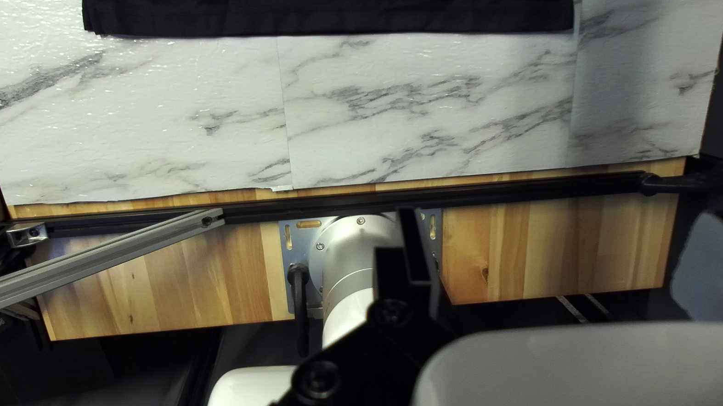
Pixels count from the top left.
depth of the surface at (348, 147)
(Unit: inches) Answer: around 20.6in
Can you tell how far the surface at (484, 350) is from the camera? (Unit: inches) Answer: around 3.0in
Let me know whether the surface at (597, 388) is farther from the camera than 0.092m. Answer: no
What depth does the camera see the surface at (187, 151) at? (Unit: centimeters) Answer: around 50.9cm
